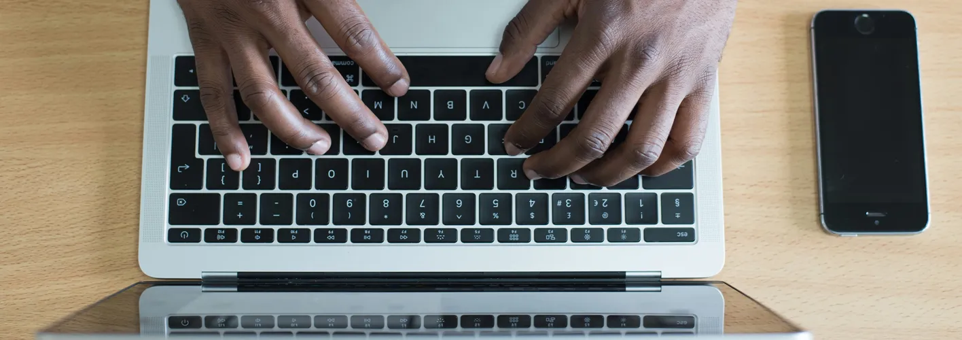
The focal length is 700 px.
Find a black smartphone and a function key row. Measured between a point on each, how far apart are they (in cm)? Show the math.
Black smartphone: at (869, 122), depth ~ 37.9 cm
Function key row: at (433, 235), depth ~ 36.6 cm
Difference across the image ~ 24.3 cm
Depth difference = 37.9 - 36.6 = 1.3 cm
Distance = sqrt(difference across the image**2 + depth difference**2) = sqrt(24.3**2 + 1.3**2) = 24.3 cm
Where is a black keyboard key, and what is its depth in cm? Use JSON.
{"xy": [185, 159], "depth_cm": 37.0}
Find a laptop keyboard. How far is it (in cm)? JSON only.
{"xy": [410, 171], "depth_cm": 36.8}
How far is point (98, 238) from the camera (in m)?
0.378
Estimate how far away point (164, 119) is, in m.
0.372
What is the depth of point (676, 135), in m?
0.359
